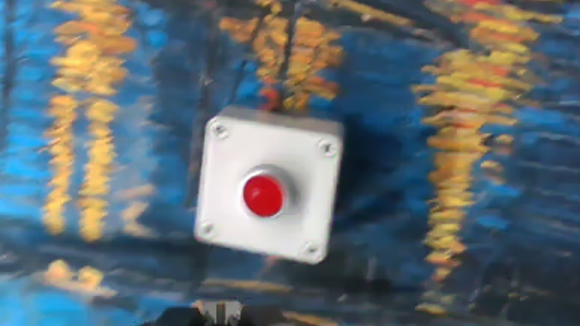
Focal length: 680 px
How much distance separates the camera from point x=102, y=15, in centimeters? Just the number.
48.4
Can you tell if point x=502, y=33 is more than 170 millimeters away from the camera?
Yes.
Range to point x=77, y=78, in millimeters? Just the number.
504
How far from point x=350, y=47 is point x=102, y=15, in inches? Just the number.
7.2
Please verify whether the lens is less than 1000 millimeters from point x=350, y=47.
Yes.
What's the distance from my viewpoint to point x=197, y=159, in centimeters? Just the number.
49.6
